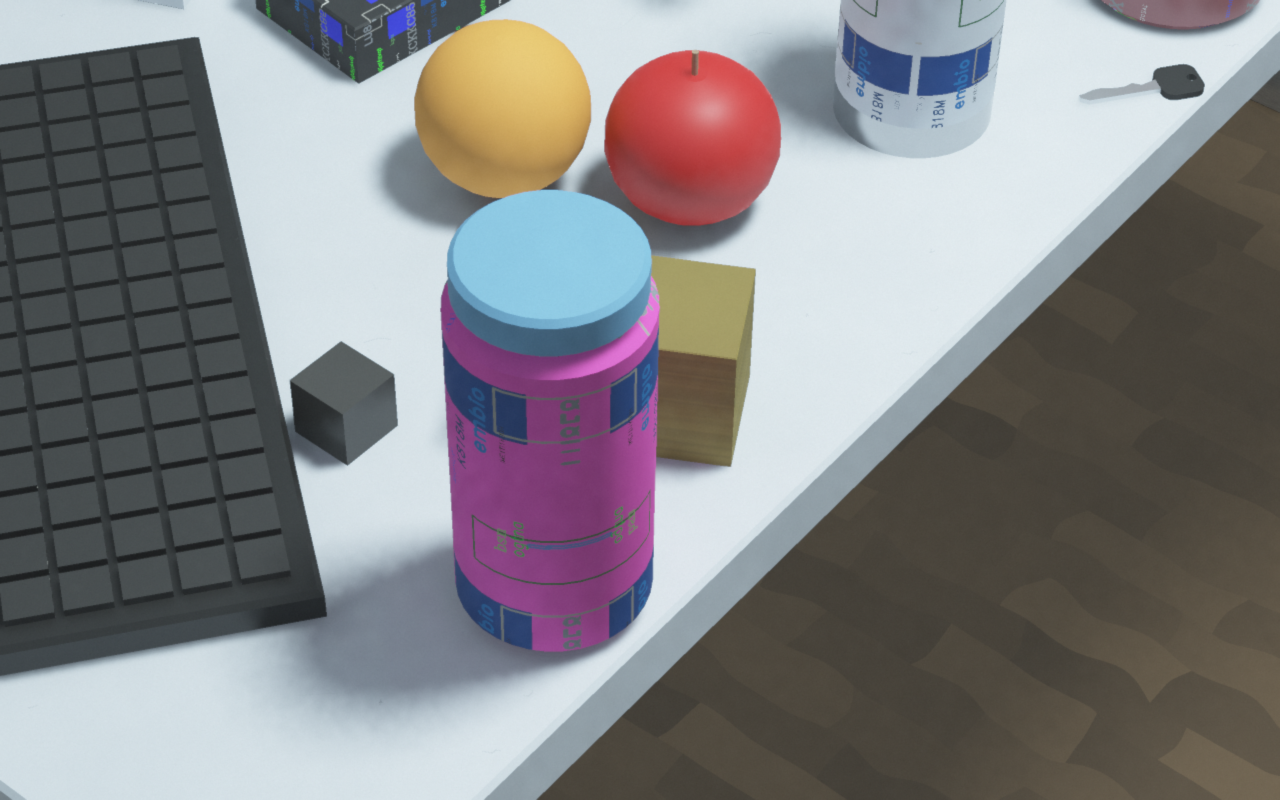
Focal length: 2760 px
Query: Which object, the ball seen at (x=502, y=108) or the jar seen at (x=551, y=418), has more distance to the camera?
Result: the ball
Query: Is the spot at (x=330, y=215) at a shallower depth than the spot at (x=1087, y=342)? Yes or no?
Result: yes
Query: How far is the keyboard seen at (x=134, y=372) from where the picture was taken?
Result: 96.0 centimetres
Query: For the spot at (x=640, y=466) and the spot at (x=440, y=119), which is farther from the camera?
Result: the spot at (x=440, y=119)
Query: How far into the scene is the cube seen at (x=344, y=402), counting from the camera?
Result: 93.9 centimetres
